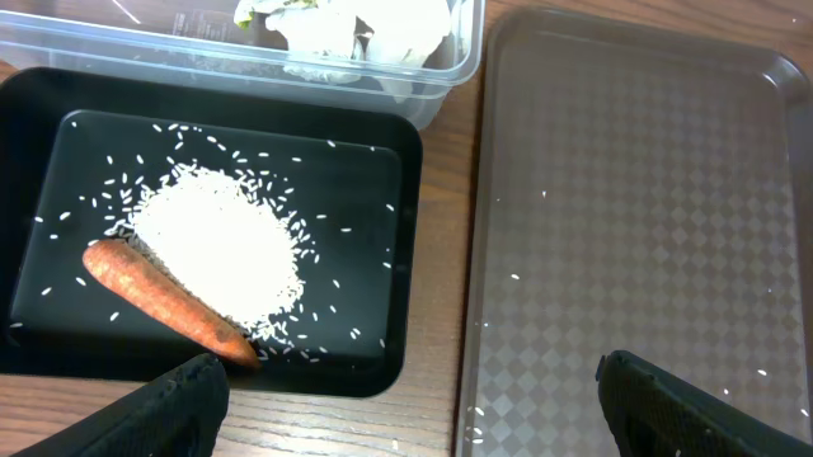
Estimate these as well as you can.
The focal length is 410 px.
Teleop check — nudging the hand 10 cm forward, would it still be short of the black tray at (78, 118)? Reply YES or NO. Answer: YES
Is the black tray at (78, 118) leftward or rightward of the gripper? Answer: It's left for the black tray at (78, 118).
